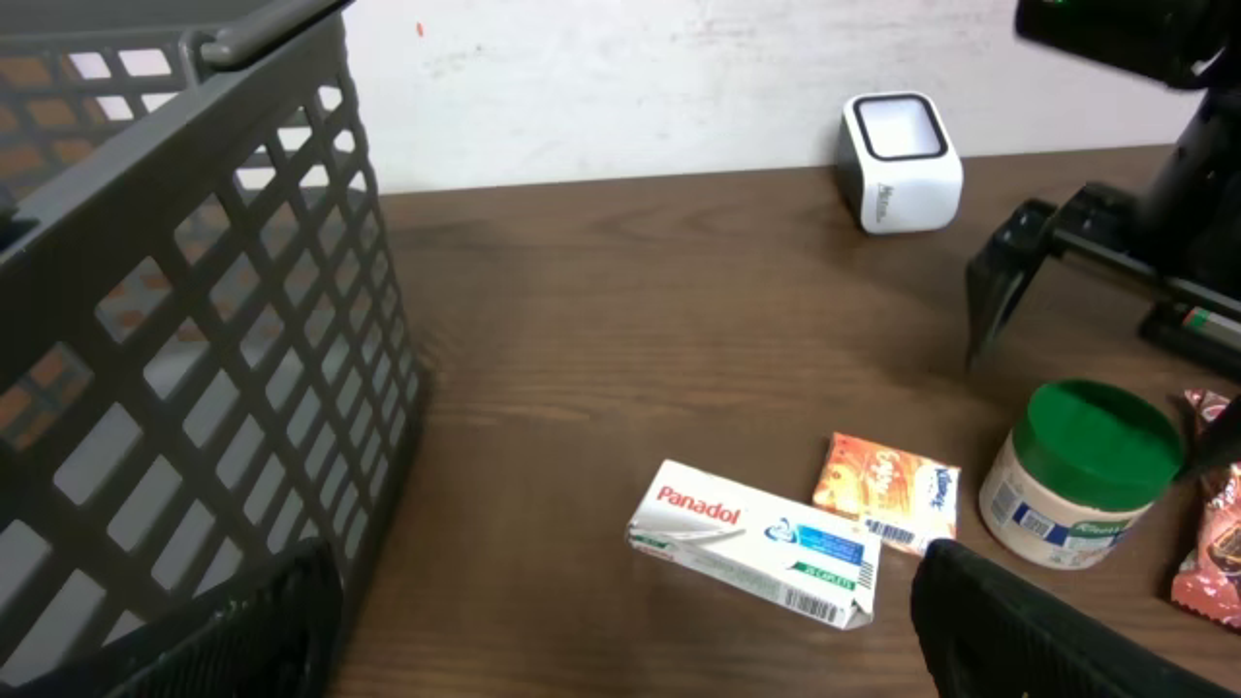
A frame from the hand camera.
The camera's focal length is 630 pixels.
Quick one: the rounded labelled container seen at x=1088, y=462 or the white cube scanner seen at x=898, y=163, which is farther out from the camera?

The white cube scanner

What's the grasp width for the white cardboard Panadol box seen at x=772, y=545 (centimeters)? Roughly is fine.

5 cm

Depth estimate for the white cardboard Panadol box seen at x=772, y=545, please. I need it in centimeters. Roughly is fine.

33 cm

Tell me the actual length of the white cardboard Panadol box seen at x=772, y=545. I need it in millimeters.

125 mm

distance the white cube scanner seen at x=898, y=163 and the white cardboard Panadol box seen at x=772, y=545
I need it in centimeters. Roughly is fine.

37 cm

